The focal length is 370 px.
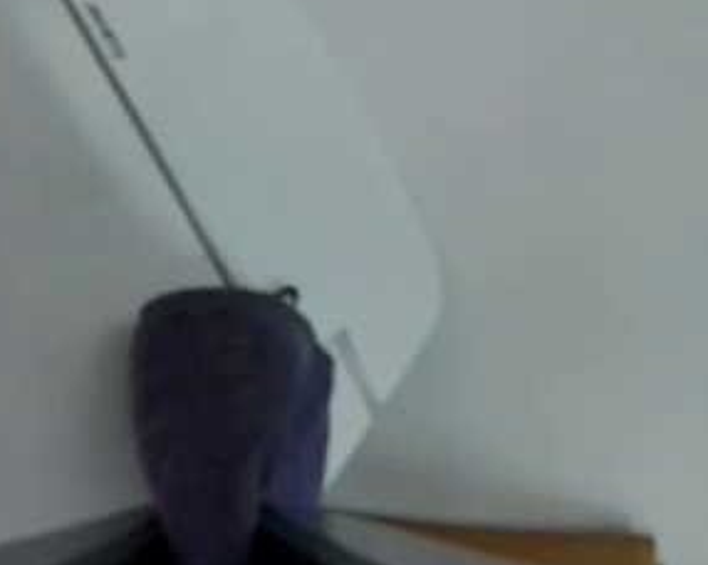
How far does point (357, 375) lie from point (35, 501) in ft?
0.490

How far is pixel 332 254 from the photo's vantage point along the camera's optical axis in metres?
0.196

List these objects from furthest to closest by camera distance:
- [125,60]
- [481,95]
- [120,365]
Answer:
[481,95] → [125,60] → [120,365]

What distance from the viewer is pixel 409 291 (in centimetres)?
25.3

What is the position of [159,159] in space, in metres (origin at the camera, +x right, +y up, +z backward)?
(-0.070, 0.049, -0.126)

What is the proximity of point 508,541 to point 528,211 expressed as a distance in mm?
396

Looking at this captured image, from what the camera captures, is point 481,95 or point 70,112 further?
point 481,95

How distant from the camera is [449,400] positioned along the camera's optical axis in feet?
1.504

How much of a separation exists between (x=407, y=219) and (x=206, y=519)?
238 millimetres

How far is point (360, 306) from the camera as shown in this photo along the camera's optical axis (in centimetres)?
20.3

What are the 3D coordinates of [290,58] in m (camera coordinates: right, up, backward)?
(-0.031, 0.142, -0.223)

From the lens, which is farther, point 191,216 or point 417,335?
point 417,335

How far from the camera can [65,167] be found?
3.73 inches

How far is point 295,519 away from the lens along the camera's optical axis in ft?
0.277

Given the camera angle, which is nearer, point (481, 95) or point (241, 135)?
point (241, 135)

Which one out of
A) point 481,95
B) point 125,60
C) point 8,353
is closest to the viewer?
point 8,353

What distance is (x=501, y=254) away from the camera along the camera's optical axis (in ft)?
1.262

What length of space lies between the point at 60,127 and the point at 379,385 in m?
0.188

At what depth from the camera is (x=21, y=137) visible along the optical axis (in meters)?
0.084

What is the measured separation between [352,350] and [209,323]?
101 mm

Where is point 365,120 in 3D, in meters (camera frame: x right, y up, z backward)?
(0.012, 0.117, -0.274)

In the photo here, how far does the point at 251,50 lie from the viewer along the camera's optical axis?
193 mm

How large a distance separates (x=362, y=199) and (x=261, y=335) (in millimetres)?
151
